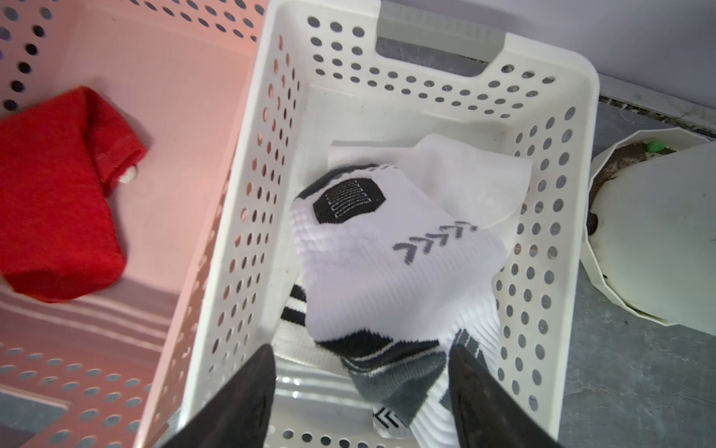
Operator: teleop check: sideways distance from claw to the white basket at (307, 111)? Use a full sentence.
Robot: The side-to-side move that centers the gripper on the white basket at (307, 111) is 0.049 m to the left.
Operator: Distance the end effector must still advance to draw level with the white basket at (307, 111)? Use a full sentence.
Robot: Moving straight along its axis, the tool tip reaches the level of the white basket at (307, 111) after 0.176 m.
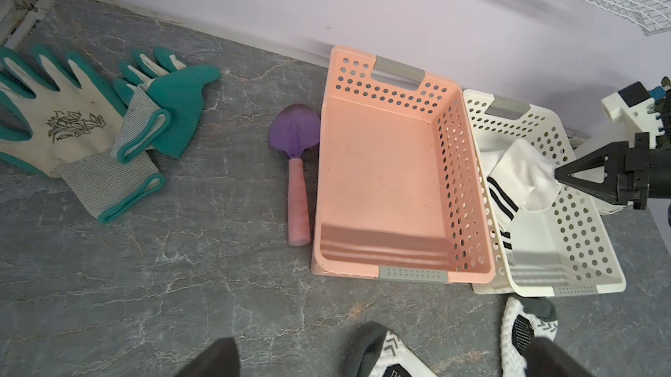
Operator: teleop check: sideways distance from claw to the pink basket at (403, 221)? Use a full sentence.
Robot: The side-to-side move that centers the gripper on the pink basket is 0.039 m to the right.
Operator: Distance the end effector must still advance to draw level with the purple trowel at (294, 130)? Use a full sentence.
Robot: Moving straight along its axis, the tool tip reaches the level of the purple trowel after 0.327 m.
